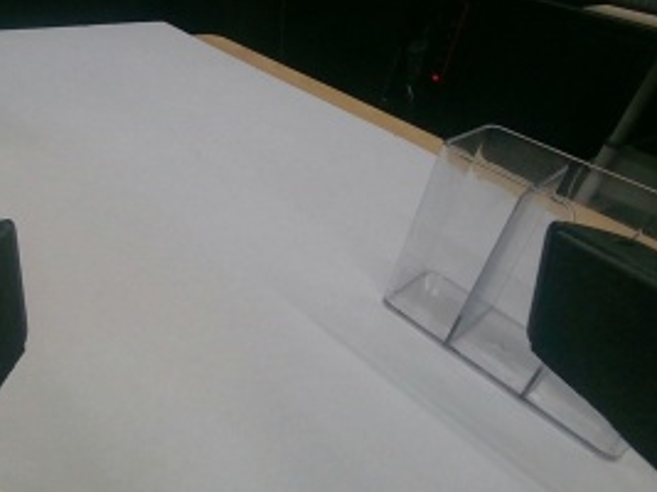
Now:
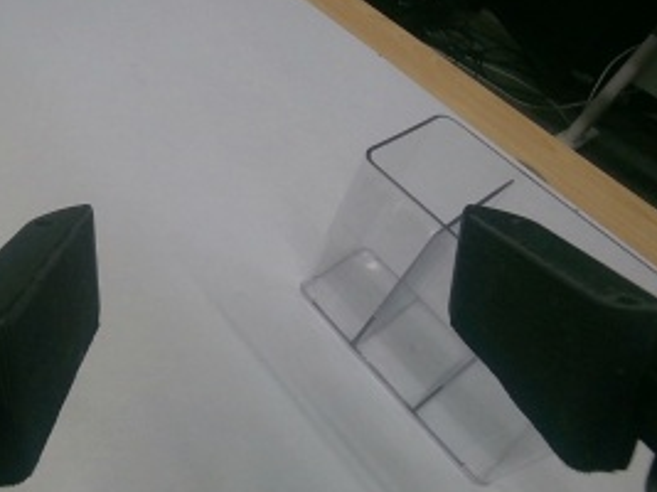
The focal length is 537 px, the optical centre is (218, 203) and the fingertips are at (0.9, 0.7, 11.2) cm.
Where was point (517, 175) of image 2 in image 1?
[572, 164]
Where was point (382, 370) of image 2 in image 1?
[480, 363]
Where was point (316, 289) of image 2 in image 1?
[397, 301]
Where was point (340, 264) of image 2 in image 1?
[415, 282]
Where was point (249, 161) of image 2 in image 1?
[307, 210]
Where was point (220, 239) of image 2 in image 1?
[297, 266]
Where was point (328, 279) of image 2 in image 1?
[407, 294]
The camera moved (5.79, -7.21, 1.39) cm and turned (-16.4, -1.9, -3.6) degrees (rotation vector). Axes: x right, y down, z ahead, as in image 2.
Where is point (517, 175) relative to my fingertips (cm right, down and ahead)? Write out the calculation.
Match in image 1: (572, 164)
Lens distortion: small
Without the rotation = (572, 164) rotated by (16.4, 1.9, 3.6) degrees = (627, 24)
Shift in y = 24 - 175 = -151 px
Pixels from centre = 24 - 203 = -179 px
Depth = (focal length * move down - pixels from centre * move ahead) / shift = (537 * (-7.21) - (-179) * 1.39) / (-151) = (-3871.77 - (-248.81)) / (-151) = -3622.96 / (-151) = 24.0 cm
Right of the camera = (x - centre x) * depth / focal length = (517 - 218) * 24.0 / 537 = 13.4 cm
Down from the camera = (y - centre y) * depth / focal length = (175 - 203) * 24.0 / 537 = -1.3 cm
From the fingertips = (right, down, depth) - fingertips = (13.4, -1.3, 24.0) - (0.9, 0.7, 11.2) = (12.5, -2.0, 12.8) cm
Would closing now pinch that exact spot? no
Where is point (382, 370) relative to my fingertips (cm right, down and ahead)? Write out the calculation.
Match in image 1: (480, 363)
Lens distortion: small
Without the rotation = (480, 363) rotated by (16.4, 1.9, 3.6) degrees = (484, 222)
Shift in y = 222 - 370 = -148 px
Pixels from centre = 222 - 203 = 19 px
Depth = (focal length * move down - pixels from centre * move ahead) / shift = (537 * (-7.21) - 19 * 1.39) / (-148) = (-3871.77 - 26.41) / (-148) = -3898.18 / (-148) = 26.3 cm
Right of the camera = (x - centre x) * depth / focal length = (382 - 218) * 26.3 / 537 = 8.0 cm
Down from the camera = (y - centre y) * depth / focal length = (370 - 203) * 26.3 / 537 = 8.2 cm
From the fingertips = (right, down, depth) - fingertips = (8.0, 8.2, 26.3) - (0.9, 0.7, 11.2) = (7.1, 7.5, 15.1) cm
Would closing now pinch that exact spot? no
